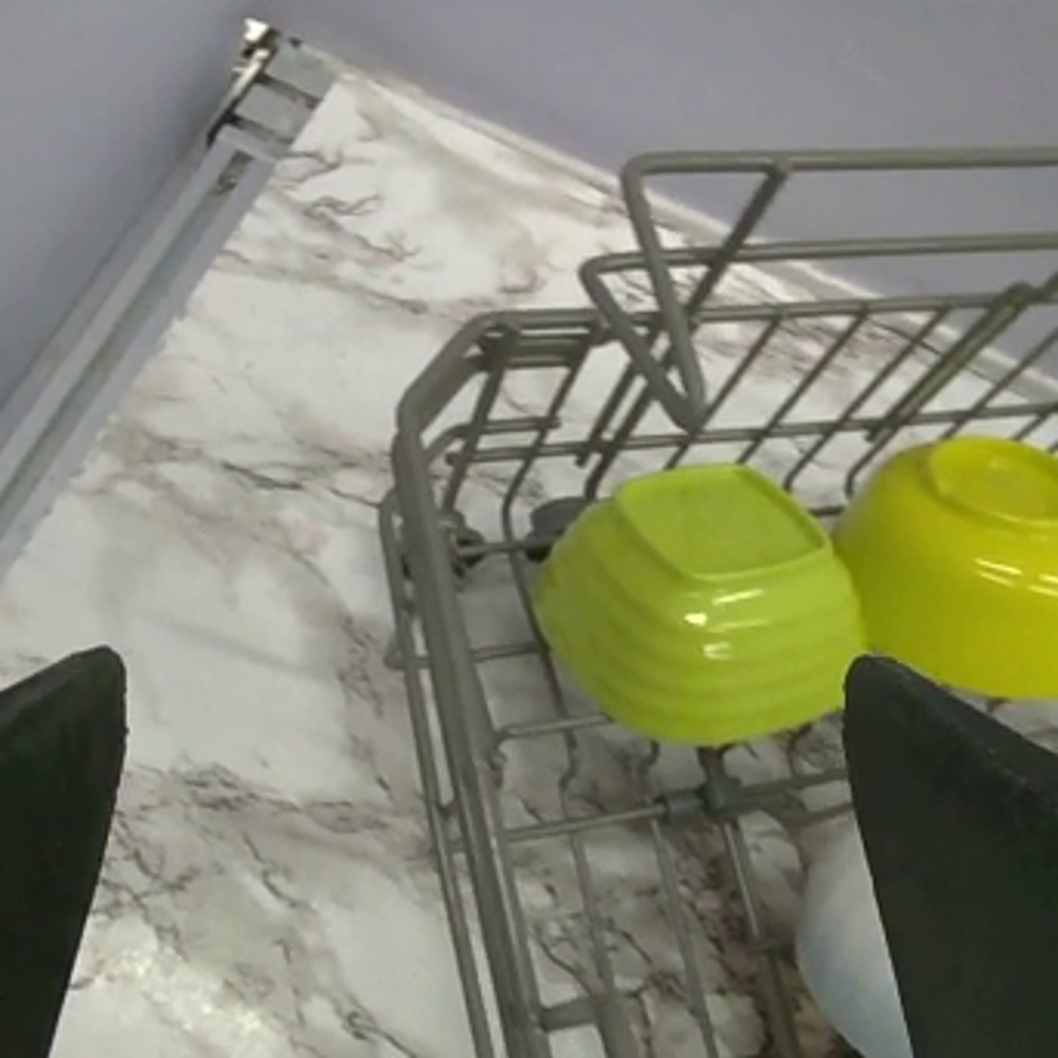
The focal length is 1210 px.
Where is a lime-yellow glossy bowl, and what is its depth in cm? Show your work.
Location: (695, 599)
Edges: (550, 643), (844, 570)
Size in pixels = √((844 - 550)² + (643 - 570)²) = 303 px
Real size ≈ 9.5 cm
Depth = focal length · real size / size in pixels = 1210 · 9.5 / 303 = 37.9 cm
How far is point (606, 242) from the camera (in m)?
0.561
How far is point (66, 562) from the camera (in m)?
0.433
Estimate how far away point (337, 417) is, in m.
0.486
